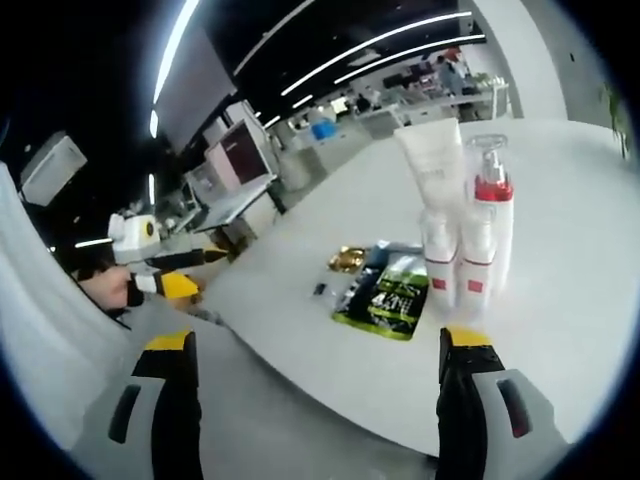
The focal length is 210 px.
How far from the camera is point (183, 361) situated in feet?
0.215

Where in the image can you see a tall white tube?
(436, 206)

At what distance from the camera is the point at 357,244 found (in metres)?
0.391

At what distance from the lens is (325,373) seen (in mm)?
209

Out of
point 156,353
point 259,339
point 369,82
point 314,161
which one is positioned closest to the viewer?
point 156,353

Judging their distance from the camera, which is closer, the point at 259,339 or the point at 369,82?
the point at 259,339

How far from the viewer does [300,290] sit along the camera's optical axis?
361 mm

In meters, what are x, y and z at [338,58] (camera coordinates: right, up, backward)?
(0.450, 3.809, -3.196)

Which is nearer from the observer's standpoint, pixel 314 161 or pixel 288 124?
pixel 314 161

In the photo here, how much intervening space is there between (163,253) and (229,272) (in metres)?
0.310

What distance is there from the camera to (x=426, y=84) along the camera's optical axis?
9.298ft

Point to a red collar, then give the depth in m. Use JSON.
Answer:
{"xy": [493, 190], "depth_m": 0.125}

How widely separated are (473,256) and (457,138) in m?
0.098

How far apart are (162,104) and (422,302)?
118.1 cm

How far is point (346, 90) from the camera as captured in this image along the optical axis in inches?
147.85

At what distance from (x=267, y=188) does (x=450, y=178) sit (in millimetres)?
617

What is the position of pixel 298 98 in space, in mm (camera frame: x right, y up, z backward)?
(-411, 3162, -3944)

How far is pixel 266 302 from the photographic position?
1.240 feet

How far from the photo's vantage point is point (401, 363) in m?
0.177
